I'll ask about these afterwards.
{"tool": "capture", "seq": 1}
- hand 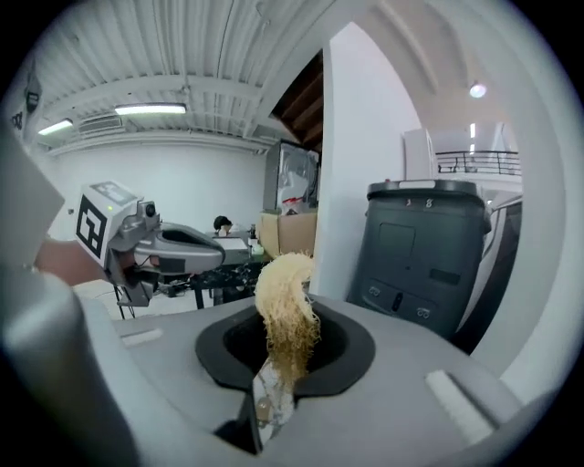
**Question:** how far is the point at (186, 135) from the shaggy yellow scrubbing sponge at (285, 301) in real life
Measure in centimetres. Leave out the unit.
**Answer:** 348.9

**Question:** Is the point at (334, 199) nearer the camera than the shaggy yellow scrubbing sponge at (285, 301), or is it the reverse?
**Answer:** shaggy yellow scrubbing sponge at (285, 301)

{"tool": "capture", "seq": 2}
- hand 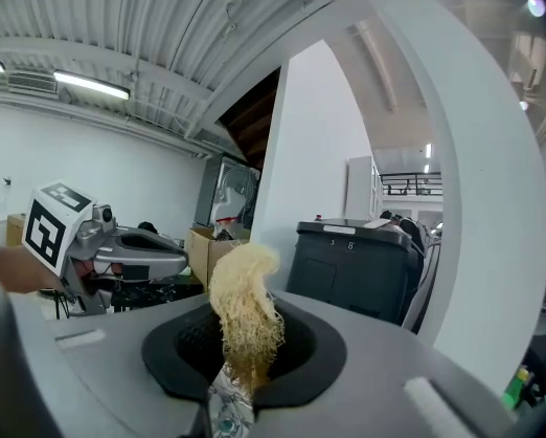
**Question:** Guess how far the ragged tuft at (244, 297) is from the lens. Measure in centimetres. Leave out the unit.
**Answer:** 7.8

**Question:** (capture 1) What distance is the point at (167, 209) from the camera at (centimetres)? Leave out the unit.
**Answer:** 241.1

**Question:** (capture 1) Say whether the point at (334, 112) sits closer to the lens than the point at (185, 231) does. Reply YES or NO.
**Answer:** NO

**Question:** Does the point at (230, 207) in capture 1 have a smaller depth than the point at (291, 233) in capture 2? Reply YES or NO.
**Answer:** NO

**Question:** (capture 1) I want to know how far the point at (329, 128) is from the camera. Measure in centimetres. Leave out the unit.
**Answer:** 69.6

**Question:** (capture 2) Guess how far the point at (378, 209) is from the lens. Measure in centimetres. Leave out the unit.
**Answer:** 188.9

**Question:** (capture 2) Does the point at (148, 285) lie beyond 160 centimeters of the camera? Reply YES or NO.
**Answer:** NO

